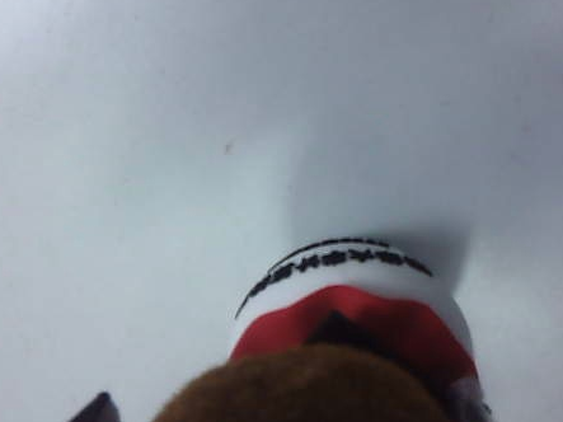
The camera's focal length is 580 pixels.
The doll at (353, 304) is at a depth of 11.8cm.
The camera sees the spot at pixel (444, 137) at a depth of 14.1cm.
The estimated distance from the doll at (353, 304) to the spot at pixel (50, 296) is 11.3cm.
